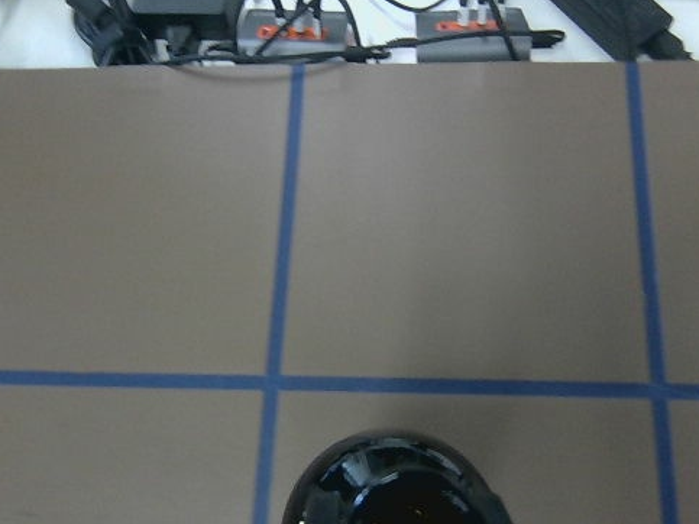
Which object lies further away from the lens, pixel 552,449 or pixel 126,155?
A: pixel 552,449 B: pixel 126,155
Answer:
B: pixel 126,155
Assess if pixel 239,57 is at a larger distance from the camera than pixel 459,293.
A: Yes B: No
Answer:
A: Yes
Need depth of pixel 523,196 from the camera.
A: 18 in B: 8 in C: 4 in
Answer:
A: 18 in
i need the depth for pixel 146,369
A: 30 in B: 52 in C: 10 in D: 17 in
Answer:
D: 17 in
how far apart pixel 126,155 and pixel 552,449
A: 14 in B: 7 in
Answer:
A: 14 in
How far apart, point to point, are pixel 146,369 and pixel 459,293?
A: 8 in B: 4 in
Answer:
A: 8 in
